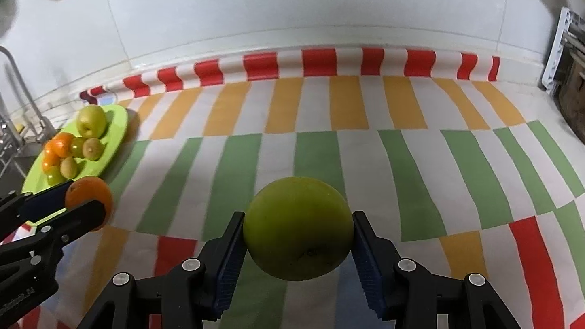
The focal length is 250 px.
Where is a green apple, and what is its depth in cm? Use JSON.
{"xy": [298, 223], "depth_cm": 9.1}
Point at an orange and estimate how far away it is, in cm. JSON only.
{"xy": [87, 188], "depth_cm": 12.0}
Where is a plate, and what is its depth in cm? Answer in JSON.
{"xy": [96, 166], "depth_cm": 21.5}
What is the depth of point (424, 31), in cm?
27.9
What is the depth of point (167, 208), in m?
0.185
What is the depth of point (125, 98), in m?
0.342
